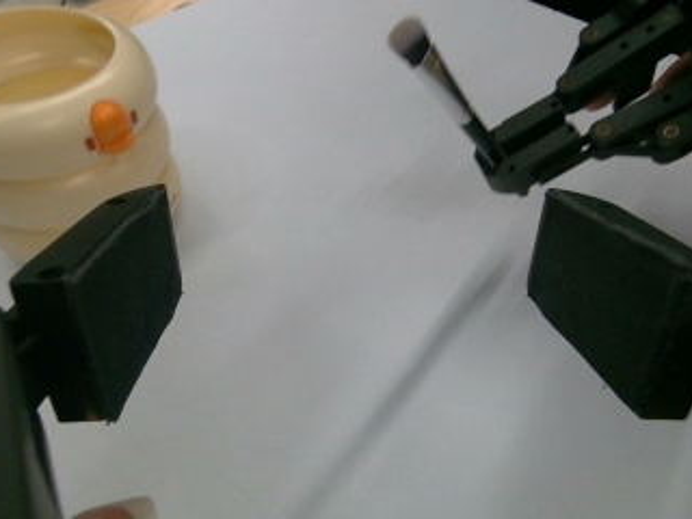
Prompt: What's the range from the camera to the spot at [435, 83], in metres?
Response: 0.144 metres

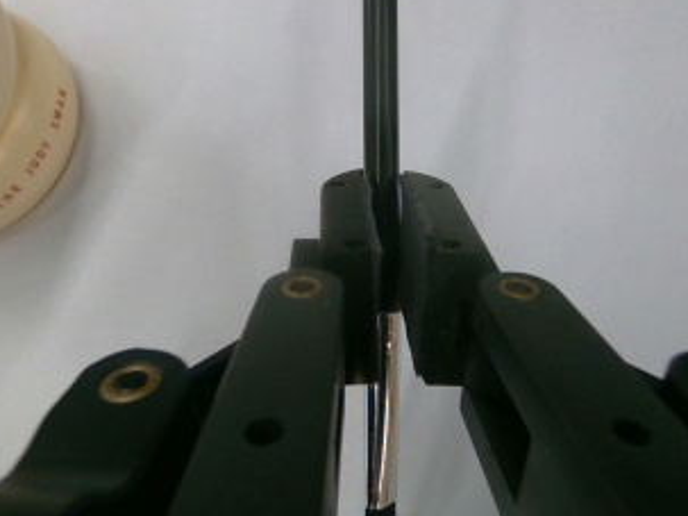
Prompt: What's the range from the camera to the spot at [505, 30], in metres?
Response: 0.195 metres

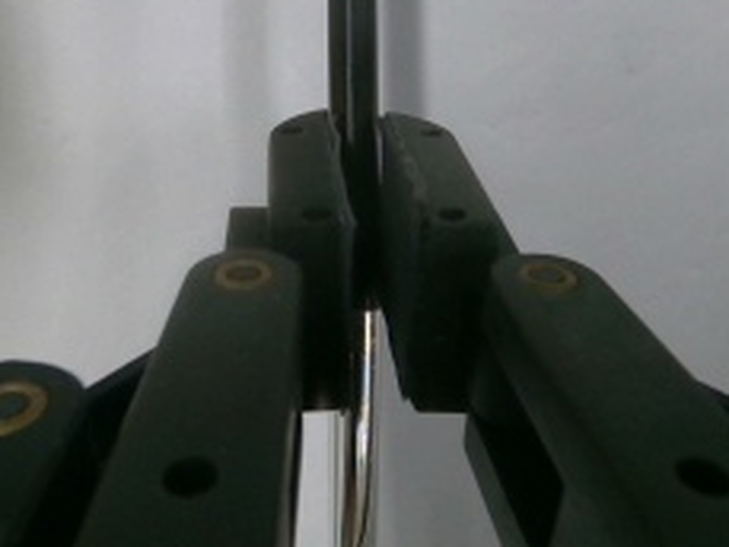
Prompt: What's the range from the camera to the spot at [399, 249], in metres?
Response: 0.094 metres

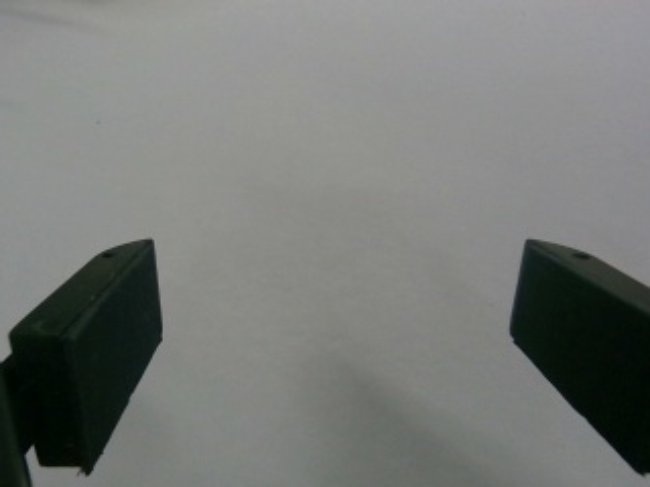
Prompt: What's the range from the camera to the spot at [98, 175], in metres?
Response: 0.186 metres

